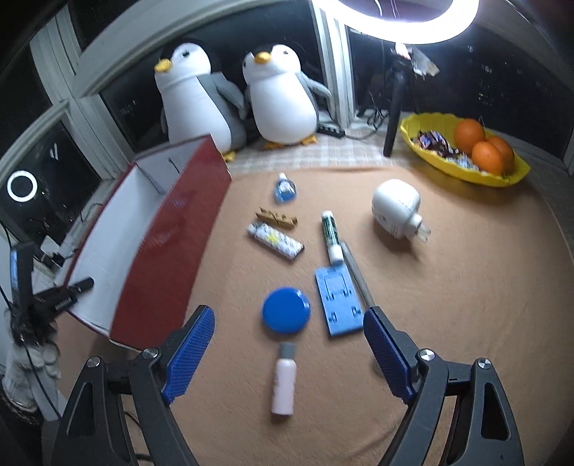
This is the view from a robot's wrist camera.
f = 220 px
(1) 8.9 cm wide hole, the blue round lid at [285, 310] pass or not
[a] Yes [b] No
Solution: [a] Yes
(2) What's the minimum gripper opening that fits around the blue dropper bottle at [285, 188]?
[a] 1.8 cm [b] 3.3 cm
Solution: [b] 3.3 cm
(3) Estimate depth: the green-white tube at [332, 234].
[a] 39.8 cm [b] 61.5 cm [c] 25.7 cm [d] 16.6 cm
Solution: [c] 25.7 cm
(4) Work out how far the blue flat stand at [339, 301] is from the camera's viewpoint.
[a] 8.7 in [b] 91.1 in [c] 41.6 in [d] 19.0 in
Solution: [a] 8.7 in
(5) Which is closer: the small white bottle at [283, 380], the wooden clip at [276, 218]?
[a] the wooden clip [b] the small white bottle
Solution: [b] the small white bottle
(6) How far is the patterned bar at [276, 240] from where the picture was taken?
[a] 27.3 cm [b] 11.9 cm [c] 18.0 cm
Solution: [a] 27.3 cm
